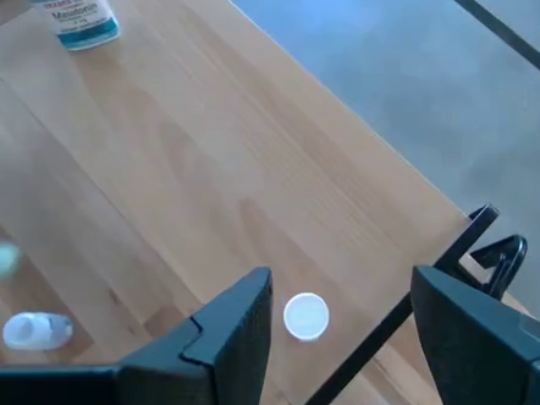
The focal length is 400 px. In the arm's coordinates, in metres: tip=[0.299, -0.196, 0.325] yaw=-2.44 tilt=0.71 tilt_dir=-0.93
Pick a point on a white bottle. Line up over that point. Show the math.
White bottle: at (38, 330)
Spot straight below the gripper: (318, 318)
Error right in the picture: about -0.243 m
Error up in the picture: about -0.001 m
Picture right, in the arm's axes = (cos(yaw), sin(yaw)) = (cos(-2.44), sin(-2.44)) = (-0.764, -0.645)
Picture up, in the arm's axes = (-sin(yaw), cos(yaw)) = (0.645, -0.764)
Move = error right * picture right + error up * picture up = -0.243 * (-0.764, -0.645) + (-0.001) * (0.645, -0.764) = (0.185, 0.157) m
New position = tip + move = (0.299, -0.196) + (0.185, 0.157) = (0.484, -0.039) m
Length of the move = sqrt(0.185^2 + 0.157^2) = 0.243 m
Lined up before moving (within 0.02 m)? 0.243 >= 0.02, so no
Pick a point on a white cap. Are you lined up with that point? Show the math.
White cap: at (307, 315)
Spot straight below the gripper: (318, 318)
Error right in the picture: about -0.006 m
Error up in the picture: about 0.002 m
Picture right, in the arm's axes = (cos(yaw), sin(yaw)) = (cos(-2.44), sin(-2.44)) = (-0.764, -0.645)
Picture up, in the arm's axes = (-sin(yaw), cos(yaw)) = (0.645, -0.764)
Move = error right * picture right + error up * picture up = -0.006 * (-0.764, -0.645) + 0.002 * (0.645, -0.764) = (0.006, 0.002) m
New position = tip + move = (0.299, -0.196) + (0.006, 0.002) = (0.305, -0.194) m
Length of the move = sqrt(0.006^2 + 0.002^2) = 0.006 m
Lined up (within 0.02 m)? 0.006 < 0.02, so yes
